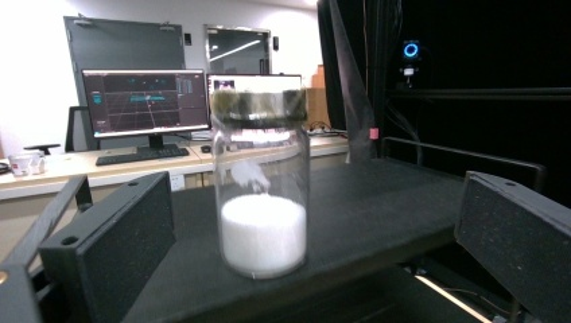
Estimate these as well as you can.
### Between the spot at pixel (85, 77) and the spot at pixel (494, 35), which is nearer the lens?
spot at pixel (494, 35)

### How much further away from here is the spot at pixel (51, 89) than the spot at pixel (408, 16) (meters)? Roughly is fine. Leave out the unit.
1.5

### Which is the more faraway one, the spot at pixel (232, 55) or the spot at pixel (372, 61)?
spot at pixel (232, 55)

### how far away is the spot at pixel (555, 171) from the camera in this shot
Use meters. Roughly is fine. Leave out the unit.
1.0

